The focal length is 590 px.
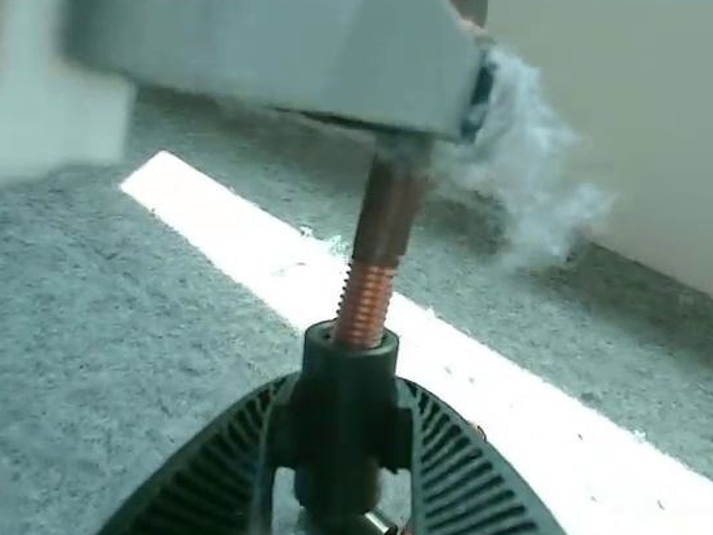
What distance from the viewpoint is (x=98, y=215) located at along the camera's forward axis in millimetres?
380

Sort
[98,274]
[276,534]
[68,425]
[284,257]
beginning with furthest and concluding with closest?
[284,257] > [98,274] > [68,425] > [276,534]

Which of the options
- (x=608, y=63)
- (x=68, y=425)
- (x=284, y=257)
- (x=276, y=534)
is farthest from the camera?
(x=608, y=63)

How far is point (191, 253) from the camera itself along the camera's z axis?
360 millimetres

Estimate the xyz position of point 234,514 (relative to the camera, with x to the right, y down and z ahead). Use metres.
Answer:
(-0.018, 0.036, 0.086)

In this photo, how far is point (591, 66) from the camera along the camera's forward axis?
416 millimetres

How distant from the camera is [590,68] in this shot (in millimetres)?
417

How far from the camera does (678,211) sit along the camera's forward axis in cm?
40.8

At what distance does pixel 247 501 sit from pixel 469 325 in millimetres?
264

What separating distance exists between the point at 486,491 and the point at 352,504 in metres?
0.037

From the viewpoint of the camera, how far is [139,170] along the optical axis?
0.439 metres

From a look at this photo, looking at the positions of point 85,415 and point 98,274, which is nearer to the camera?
point 85,415

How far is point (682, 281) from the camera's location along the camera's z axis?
16.55 inches

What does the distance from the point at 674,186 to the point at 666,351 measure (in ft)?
0.414

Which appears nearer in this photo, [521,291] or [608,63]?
[521,291]

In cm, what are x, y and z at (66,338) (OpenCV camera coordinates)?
(-13.7, 3.4, 28.5)

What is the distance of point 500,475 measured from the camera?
9.1 centimetres

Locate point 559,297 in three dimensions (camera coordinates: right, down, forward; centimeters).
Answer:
(13.2, 2.0, 37.9)

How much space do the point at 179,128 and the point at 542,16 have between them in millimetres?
306

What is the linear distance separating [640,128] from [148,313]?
1.124 ft

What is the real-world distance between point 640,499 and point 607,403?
5.8 cm

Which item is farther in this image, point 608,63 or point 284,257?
point 608,63

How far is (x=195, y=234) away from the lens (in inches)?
14.89
